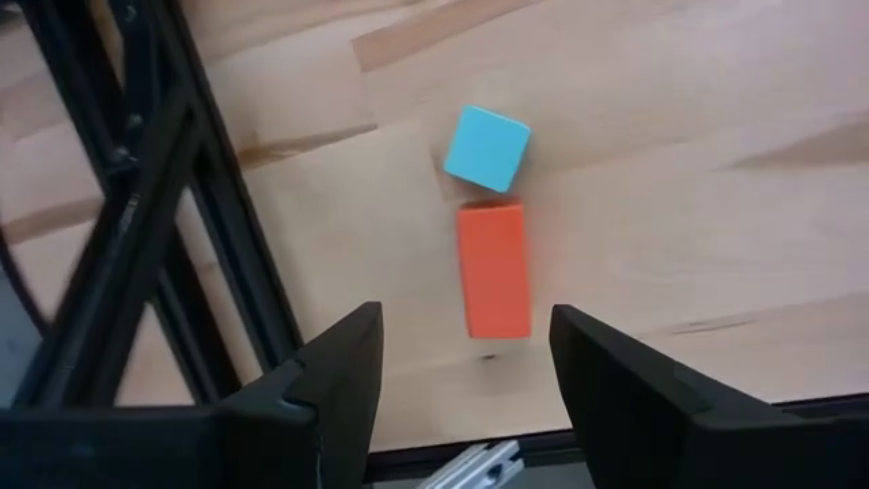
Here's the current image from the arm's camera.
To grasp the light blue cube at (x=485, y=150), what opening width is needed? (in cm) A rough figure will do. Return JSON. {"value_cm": 3}
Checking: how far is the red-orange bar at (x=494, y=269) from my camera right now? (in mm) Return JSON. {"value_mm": 198}
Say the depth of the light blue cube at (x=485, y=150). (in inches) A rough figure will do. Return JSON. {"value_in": 7}
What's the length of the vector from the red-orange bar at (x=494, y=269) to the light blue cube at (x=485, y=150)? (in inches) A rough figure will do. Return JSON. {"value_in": 2}
